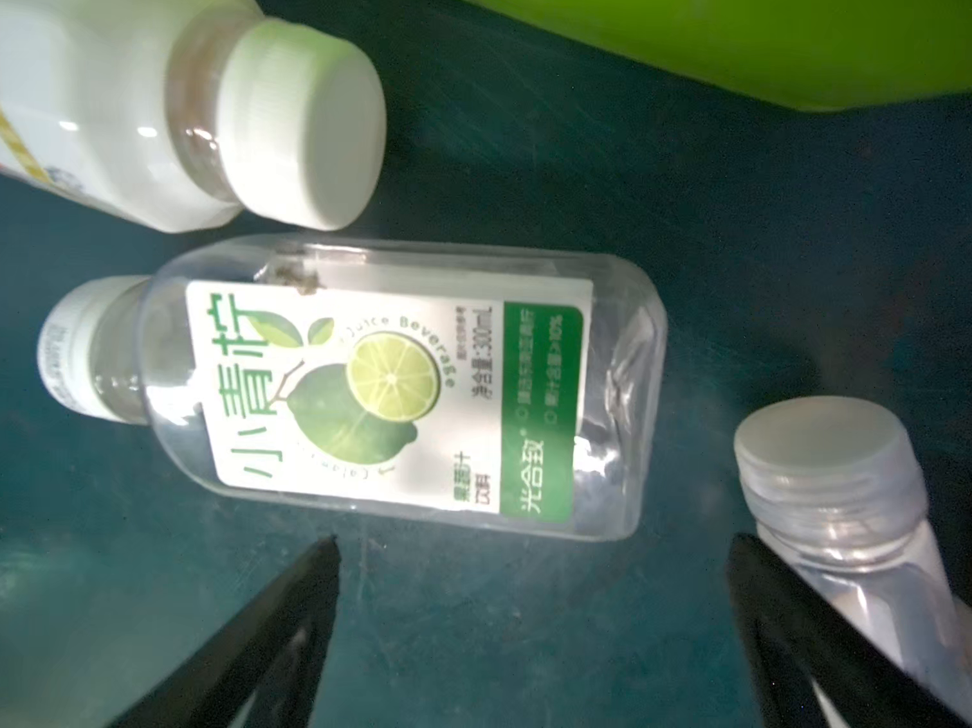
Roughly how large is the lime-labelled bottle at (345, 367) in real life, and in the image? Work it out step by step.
True size ≈ 16.6 cm
Endpoints: (41, 332), (655, 404)
Apparent size = √((655 − 41)² + (404 − 332)²) = 618 px
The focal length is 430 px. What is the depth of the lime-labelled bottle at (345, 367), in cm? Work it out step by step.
Depth = focal length × true size / apparent size = 430 × 16.6 / 618 = 11.6 cm
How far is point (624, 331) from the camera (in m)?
0.102
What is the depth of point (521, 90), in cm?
12.1
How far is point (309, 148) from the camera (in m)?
0.093
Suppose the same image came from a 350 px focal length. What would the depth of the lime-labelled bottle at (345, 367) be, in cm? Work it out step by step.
Depth = focal length × true size / apparent size = 350 × 16.6 / 618 = 9.4 cm
